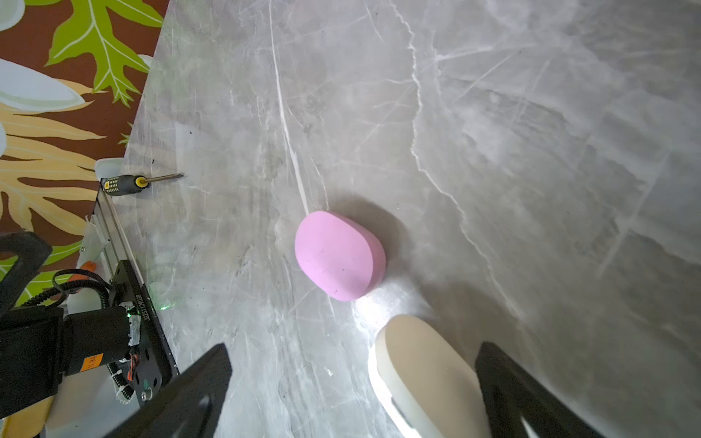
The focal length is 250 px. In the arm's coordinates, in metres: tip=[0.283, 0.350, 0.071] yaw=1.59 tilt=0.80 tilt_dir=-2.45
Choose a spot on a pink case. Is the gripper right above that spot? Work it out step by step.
Pink case: pixel (339, 253)
Where the gripper would land: (402, 321)
Offset right in the picture ≈ -0.025 m
Offset up in the picture ≈ 0.037 m
Picture right, in the arm's axes = (cos(yaw), sin(yaw)) = (cos(1.59), sin(1.59)) = (-0.019, 1.000)
Picture up, in the arm's axes = (-sin(yaw), cos(yaw)) = (-1.000, -0.019)
Move = offset right · picture right + offset up · picture up = -0.025 · (-0.019, 1.000) + 0.037 · (-1.000, -0.019) = (-0.037, -0.026) m
Goal = tip + move = (0.283, 0.350) + (-0.037, -0.026) = (0.246, 0.324) m
Length of the move = √((-0.037)² + (-0.026)²) = 0.045 m
Lined up (within 0.02 m)? 0.045 ≥ 0.02, so no
